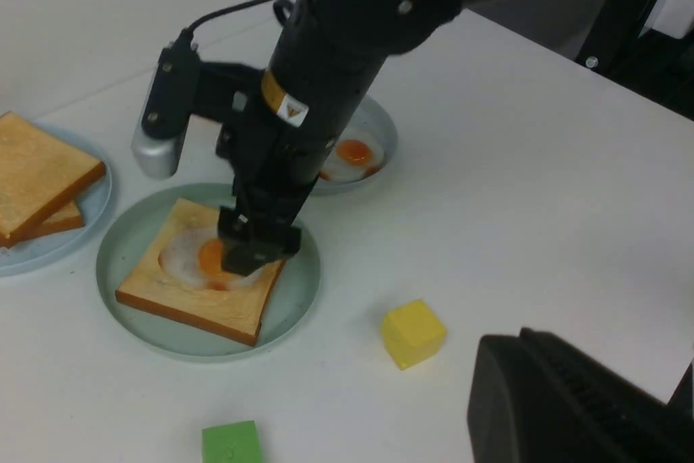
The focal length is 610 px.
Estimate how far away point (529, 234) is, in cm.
59.4
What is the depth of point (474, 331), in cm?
51.0
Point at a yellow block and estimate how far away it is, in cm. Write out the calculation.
Pixel: (413, 328)
Edges: (385, 346), (438, 320)
Size in the image = sqrt((438 - 385)^2 + (346 - 320)^2) = 59 px
True size ≈ 4.6 cm
Distance from the camera = focal length * true size / size in the image = 610 * 4.6 / 59 = 47.6 cm
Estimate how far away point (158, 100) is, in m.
0.339
